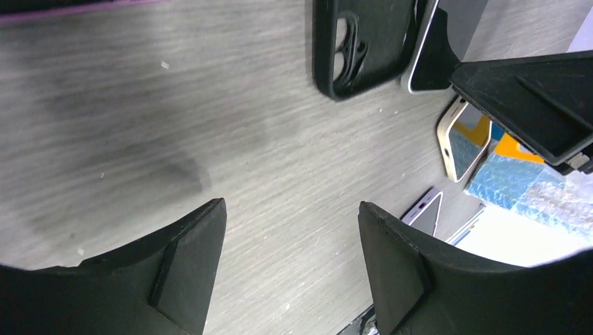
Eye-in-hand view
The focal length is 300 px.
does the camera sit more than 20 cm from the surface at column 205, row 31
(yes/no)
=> no
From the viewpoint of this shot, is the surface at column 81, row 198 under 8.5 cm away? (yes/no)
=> no
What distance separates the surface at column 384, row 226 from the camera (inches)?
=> Somewhere near 4.2 in.
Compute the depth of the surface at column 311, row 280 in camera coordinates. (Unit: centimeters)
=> Its depth is about 29.8 cm.
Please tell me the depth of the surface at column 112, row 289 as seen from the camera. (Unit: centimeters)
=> The depth is 5.8 cm.
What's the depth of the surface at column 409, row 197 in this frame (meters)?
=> Its depth is about 0.348 m.
